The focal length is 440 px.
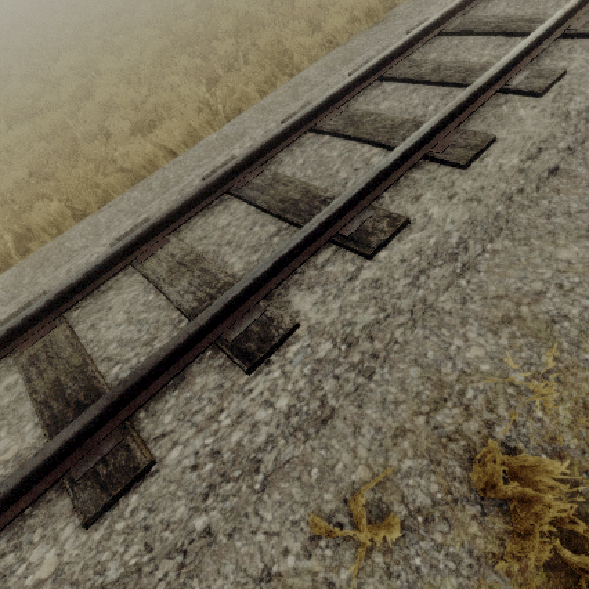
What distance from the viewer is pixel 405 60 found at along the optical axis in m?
5.30

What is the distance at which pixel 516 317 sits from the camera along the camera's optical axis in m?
2.79

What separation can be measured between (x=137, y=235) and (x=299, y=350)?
2122 millimetres

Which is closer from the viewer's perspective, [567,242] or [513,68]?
[567,242]

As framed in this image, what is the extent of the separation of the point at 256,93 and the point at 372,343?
518 cm

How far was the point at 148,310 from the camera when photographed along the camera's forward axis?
3.73m

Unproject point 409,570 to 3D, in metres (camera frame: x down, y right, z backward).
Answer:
(1.29, 0.54, -2.15)

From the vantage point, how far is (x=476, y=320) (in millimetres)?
2862

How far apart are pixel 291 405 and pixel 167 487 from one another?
32.9 inches

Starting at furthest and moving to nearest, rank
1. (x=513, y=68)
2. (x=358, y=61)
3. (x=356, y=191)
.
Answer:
(x=358, y=61) > (x=513, y=68) > (x=356, y=191)

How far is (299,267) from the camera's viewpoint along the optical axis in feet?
11.2

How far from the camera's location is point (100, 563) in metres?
2.47

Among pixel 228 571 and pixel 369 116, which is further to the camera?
pixel 369 116

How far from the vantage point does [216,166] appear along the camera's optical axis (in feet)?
16.7

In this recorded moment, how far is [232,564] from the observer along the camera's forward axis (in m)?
2.38

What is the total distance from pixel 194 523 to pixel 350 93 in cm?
463

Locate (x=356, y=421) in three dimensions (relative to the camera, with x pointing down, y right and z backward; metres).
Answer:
(0.74, 0.37, -2.68)

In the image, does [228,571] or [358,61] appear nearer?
[228,571]

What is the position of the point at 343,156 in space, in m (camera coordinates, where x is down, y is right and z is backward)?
(-1.40, 0.50, -4.38)

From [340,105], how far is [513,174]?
7.55 feet

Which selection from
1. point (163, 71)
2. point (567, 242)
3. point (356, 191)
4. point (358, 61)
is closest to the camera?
point (567, 242)

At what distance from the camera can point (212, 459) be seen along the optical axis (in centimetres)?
266

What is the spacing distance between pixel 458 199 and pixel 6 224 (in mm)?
6167
